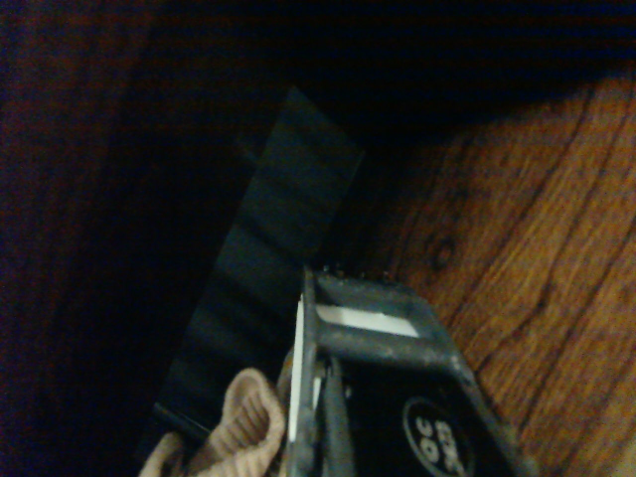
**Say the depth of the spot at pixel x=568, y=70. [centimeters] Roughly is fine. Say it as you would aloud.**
Ten centimetres.

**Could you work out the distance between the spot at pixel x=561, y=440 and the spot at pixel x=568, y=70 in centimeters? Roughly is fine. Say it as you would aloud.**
Twelve centimetres.

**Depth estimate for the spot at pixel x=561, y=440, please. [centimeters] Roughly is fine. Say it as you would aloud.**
Six centimetres.

